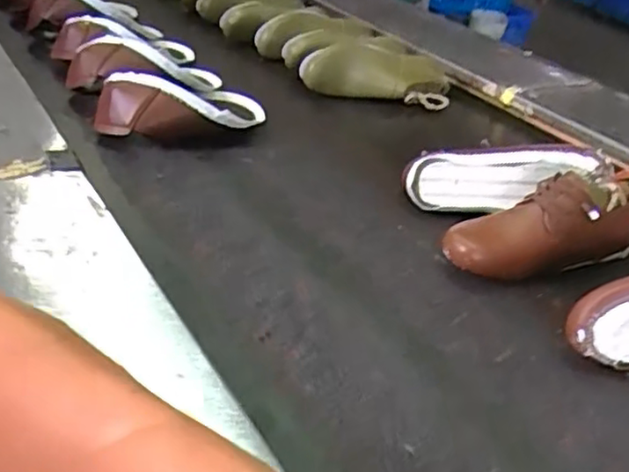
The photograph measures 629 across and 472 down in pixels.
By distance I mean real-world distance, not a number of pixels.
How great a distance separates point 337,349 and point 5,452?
313 millimetres

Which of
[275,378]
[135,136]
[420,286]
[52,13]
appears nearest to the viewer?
[275,378]

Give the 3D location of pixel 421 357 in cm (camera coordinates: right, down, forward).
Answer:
(8.9, 10.1, 55.4)

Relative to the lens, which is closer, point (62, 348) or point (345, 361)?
point (62, 348)

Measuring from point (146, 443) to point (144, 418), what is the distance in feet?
0.04

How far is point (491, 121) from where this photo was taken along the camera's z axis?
1037 mm

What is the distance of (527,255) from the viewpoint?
0.65 meters

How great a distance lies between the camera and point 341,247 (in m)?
0.70

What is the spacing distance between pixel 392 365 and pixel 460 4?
196.7cm

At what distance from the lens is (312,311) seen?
1.940ft

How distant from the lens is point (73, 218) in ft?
2.10

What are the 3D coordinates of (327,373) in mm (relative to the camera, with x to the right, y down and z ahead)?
(10, 109, 530)

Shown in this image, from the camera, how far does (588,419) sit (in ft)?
1.71

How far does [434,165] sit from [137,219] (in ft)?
1.07

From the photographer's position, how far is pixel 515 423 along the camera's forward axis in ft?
1.66

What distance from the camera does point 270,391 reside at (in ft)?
1.69

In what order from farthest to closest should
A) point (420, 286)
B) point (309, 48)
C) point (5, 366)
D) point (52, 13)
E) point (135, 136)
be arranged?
point (52, 13), point (309, 48), point (135, 136), point (420, 286), point (5, 366)

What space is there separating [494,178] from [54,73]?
0.66 metres

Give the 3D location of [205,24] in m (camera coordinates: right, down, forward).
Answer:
(-0.208, -0.404, 1.269)

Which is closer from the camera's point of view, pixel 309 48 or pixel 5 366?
pixel 5 366

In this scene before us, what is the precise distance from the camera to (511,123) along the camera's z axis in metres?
1.05

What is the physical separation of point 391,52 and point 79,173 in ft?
1.79

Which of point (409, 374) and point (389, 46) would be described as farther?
point (389, 46)
